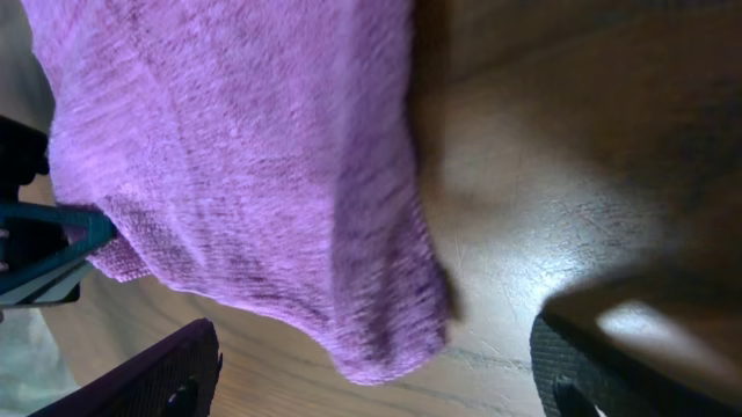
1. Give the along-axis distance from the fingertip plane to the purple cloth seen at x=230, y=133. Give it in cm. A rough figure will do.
6 cm in the pointing direction.
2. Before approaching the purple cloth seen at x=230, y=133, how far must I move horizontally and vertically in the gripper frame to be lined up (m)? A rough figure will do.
It's 0.05 m to the left and 0.04 m up.
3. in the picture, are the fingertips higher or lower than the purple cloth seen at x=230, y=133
In the picture, the fingertips appear lower than the purple cloth seen at x=230, y=133.
